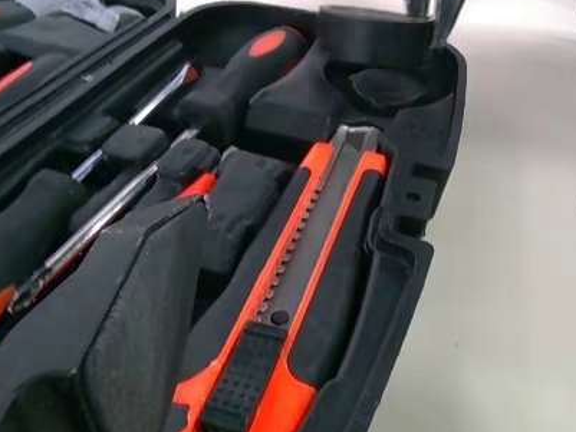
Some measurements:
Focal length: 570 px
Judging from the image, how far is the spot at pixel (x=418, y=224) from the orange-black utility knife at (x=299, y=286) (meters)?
0.041 meters
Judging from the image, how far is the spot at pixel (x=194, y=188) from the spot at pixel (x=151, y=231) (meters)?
0.111 meters
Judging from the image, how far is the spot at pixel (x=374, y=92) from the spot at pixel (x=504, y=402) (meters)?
0.140 meters
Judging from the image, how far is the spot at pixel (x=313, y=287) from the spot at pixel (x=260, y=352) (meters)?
0.024 meters
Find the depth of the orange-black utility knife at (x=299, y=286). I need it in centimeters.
16.2 centimeters
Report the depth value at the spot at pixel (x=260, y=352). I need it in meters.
0.146 meters
